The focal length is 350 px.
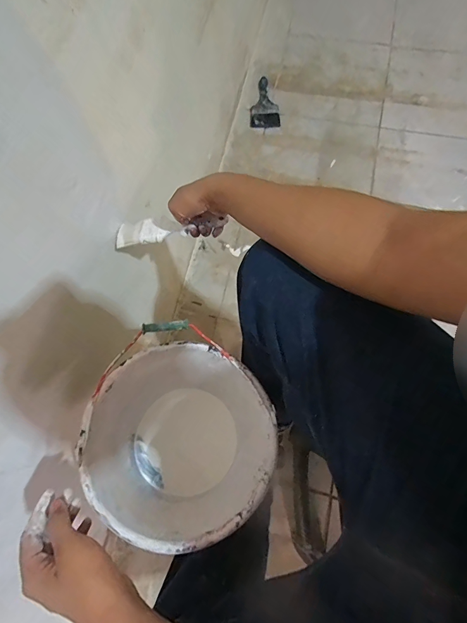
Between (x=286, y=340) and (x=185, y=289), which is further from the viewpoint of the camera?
(x=185, y=289)

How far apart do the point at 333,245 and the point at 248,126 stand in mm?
1049

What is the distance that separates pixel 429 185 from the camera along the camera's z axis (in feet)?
3.688

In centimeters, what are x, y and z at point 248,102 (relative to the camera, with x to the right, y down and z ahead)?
(5.2, -73.1, 123.4)

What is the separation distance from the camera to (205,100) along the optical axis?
1026 millimetres

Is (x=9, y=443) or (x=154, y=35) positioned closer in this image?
(x=9, y=443)

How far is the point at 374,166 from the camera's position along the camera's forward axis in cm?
113.0

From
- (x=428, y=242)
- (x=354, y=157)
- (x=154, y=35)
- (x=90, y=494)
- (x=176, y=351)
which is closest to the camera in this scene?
(x=428, y=242)

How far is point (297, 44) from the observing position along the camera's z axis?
51.11 inches

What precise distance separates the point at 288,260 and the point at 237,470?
0.399m

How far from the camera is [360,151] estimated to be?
3.863 ft

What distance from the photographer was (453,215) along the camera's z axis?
0.973ft

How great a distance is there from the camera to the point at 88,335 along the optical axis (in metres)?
0.632

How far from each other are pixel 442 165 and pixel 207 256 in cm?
80.7

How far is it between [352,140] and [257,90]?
38.1 cm

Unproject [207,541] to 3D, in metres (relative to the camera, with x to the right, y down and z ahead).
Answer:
(-0.034, 0.300, 0.459)

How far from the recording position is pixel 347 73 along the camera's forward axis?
1.276m

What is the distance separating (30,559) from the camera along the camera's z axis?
0.352 m

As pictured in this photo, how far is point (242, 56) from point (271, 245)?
3.658ft

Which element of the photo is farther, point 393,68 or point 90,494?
point 393,68

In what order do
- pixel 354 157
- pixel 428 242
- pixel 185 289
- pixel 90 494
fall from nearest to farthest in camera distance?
pixel 428 242 → pixel 90 494 → pixel 185 289 → pixel 354 157

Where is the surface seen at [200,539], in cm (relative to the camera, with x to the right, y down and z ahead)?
(-4.3, 29.9, 46.3)

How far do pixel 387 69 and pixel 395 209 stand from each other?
4.075ft
